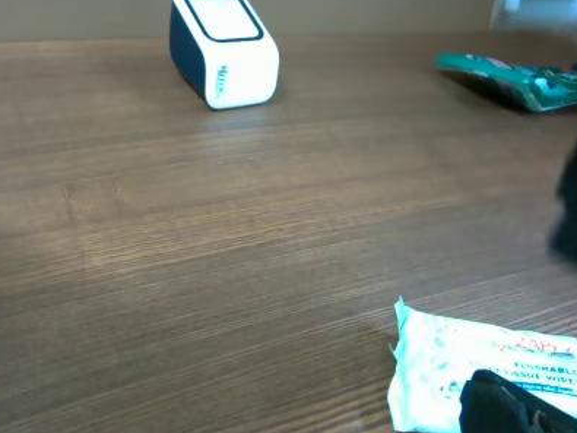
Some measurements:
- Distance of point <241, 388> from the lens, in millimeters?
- 266 mm.
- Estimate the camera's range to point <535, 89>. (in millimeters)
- 666 mm.
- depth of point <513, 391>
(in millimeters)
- 89 mm.
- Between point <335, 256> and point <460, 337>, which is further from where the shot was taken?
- Point <335, 256>.
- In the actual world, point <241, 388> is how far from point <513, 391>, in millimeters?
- 200 mm.
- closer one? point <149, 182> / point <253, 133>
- Point <149, 182>.
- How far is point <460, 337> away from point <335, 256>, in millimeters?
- 105 mm.
